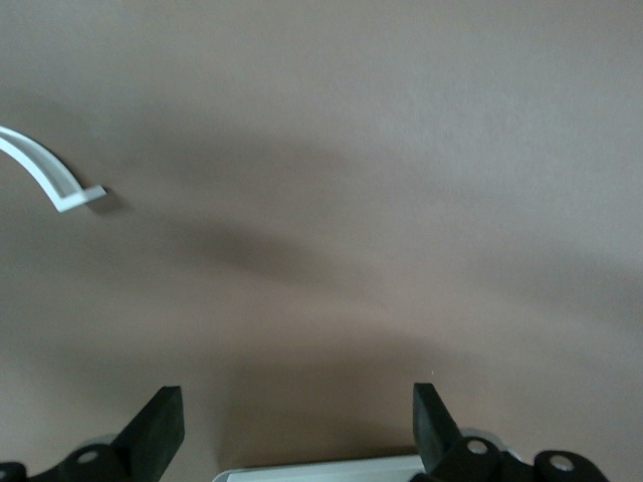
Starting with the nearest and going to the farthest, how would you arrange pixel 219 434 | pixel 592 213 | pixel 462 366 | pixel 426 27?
pixel 426 27, pixel 592 213, pixel 462 366, pixel 219 434

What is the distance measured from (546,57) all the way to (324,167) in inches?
6.74

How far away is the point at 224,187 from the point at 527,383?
1.011ft

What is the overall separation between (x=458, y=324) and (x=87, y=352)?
320 mm

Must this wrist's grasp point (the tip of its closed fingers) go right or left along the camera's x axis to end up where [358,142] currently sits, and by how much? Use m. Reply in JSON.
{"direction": "right", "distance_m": 0.035}

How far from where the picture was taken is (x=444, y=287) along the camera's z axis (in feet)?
1.038

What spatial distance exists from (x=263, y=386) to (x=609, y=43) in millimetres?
370

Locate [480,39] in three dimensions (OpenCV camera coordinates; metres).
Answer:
(0.107, -0.141, 0.264)

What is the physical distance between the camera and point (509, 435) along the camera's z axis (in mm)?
357

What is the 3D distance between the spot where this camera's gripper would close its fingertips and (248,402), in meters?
0.209

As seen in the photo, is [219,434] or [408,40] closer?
[408,40]

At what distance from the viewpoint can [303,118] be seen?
0.280m

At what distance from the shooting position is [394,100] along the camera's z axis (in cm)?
27.6

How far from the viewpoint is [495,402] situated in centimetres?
34.7

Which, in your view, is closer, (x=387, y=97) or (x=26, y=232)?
(x=387, y=97)

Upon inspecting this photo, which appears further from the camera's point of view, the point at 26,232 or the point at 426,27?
the point at 26,232

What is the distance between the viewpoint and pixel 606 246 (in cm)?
30.5

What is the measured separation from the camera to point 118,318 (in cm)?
32.7

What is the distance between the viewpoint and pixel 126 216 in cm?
30.2

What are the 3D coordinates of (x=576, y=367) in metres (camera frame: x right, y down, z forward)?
(0.219, 0.106, 0.337)

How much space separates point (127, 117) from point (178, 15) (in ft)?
0.261

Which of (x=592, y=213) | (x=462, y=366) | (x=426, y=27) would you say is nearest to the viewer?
(x=426, y=27)

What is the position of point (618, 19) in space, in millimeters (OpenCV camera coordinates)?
(197, -152, 260)

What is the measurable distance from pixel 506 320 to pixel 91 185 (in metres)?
0.349

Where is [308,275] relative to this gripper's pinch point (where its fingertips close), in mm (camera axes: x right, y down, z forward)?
(-2, -38, 150)

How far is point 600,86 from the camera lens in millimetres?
272

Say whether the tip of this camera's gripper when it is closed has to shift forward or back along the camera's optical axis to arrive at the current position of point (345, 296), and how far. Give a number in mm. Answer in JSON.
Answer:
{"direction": "forward", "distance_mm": 155}
